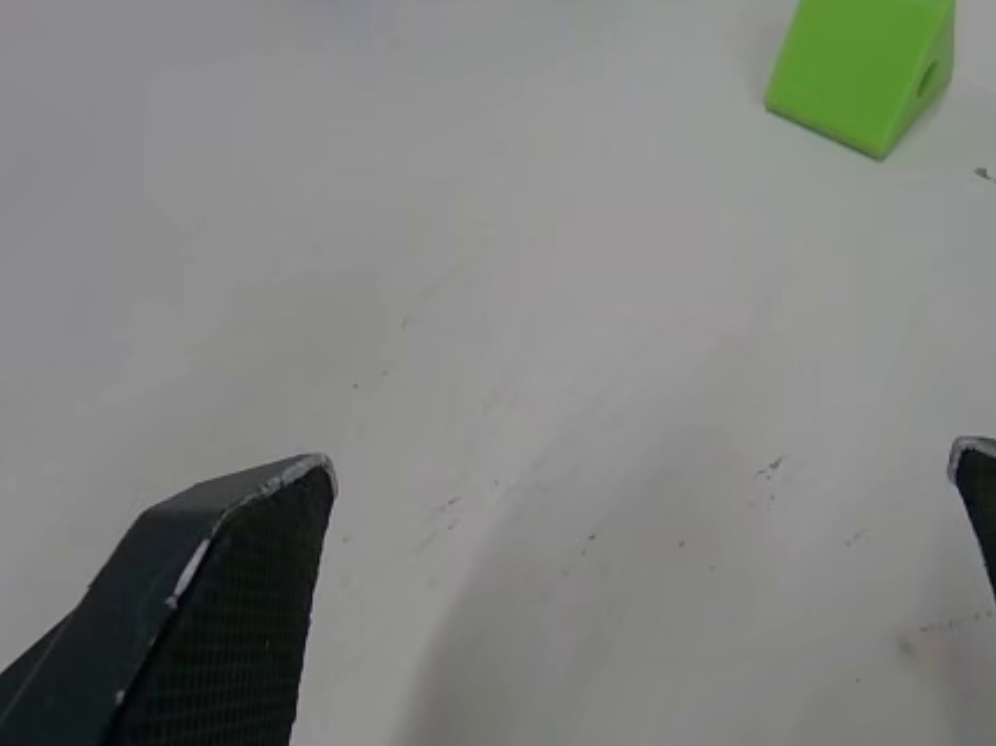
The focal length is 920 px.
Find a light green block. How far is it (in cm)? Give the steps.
Location: (866, 61)
Opposite edges: (791, 28), (943, 87)
Apparent size = √((943 − 791)² + (87 − 28)²) = 163 px
Real size ≈ 3.5 cm
Distance = focal length × real size ÷ apparent size = 920 × 3.5 ÷ 163 = 19.8 cm
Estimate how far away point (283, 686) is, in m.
0.084
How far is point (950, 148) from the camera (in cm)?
18.8
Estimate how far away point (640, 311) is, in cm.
17.0
